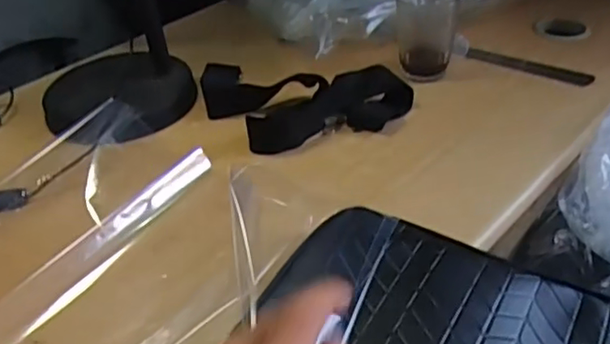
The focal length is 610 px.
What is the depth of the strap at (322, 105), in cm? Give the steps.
Opposite edges: (204, 102), (412, 105)
Real span ≈ 22.0 cm
Span in the image = sqrt((412 - 204)^2 + (105 - 102)^2) = 208 px
Distance from the camera = focal length * real span / span in the image = 610 * 22.0 / 208 = 64.5 cm
